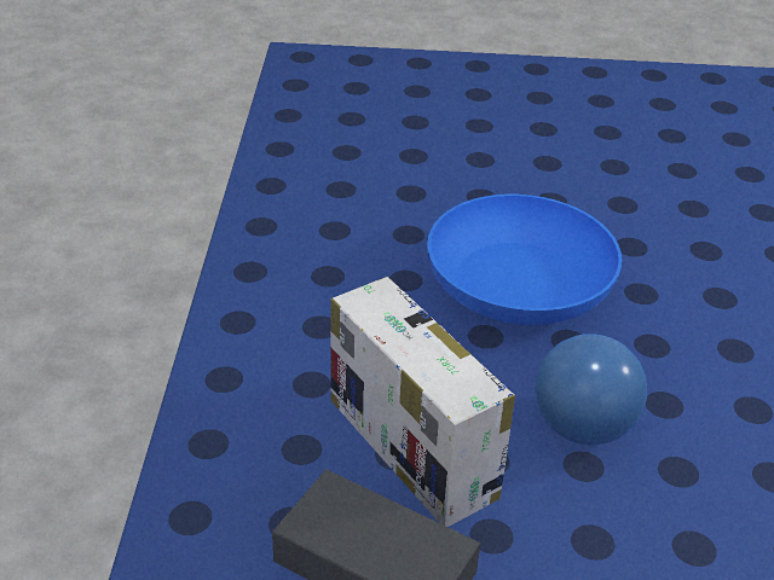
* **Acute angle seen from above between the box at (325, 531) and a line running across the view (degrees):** 31 deg
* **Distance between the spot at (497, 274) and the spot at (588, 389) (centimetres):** 17.5 centimetres
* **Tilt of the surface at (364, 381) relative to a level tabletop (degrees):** 90 deg
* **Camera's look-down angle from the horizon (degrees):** 39 deg
